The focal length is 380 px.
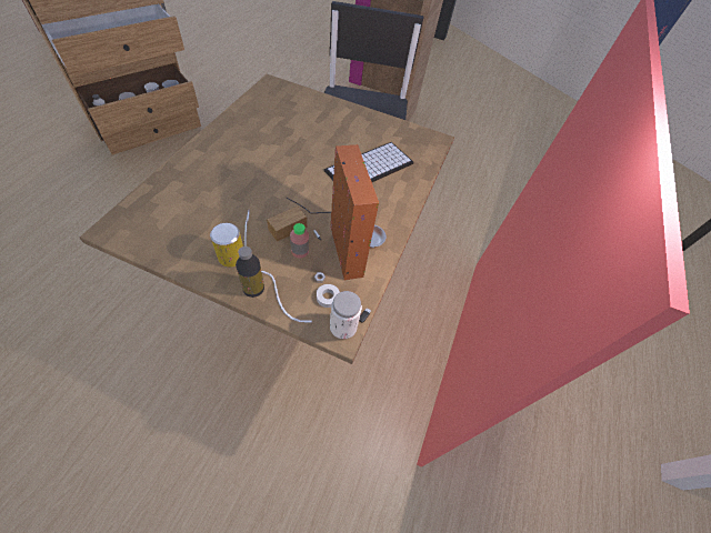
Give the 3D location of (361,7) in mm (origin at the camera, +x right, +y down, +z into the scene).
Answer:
(27, -1163, 1711)

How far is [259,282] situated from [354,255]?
10.02 inches

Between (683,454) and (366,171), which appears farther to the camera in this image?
(683,454)

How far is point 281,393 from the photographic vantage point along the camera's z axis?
60.98 inches

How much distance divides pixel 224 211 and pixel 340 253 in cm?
39.8

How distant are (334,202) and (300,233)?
127mm

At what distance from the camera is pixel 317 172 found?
1.312m

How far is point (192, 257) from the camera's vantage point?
1.070 m

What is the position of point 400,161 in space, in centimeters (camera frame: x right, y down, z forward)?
(16.1, -37.5, 136.4)

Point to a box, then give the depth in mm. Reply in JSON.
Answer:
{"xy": [352, 211], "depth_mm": 846}

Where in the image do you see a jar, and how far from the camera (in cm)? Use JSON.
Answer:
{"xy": [344, 314], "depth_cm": 86.8}

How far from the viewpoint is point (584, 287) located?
2.135ft

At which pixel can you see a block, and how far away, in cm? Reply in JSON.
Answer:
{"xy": [286, 222], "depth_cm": 110.8}

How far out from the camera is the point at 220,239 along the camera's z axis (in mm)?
978

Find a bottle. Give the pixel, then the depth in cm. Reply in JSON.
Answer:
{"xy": [299, 241], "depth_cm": 104.1}

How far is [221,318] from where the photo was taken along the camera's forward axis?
171.1 cm

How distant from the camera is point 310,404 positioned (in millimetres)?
1535

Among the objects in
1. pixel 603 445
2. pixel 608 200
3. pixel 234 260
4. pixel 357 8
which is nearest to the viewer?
pixel 608 200

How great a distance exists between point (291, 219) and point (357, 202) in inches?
13.58

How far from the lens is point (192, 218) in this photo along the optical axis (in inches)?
45.21

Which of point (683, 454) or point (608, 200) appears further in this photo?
point (683, 454)
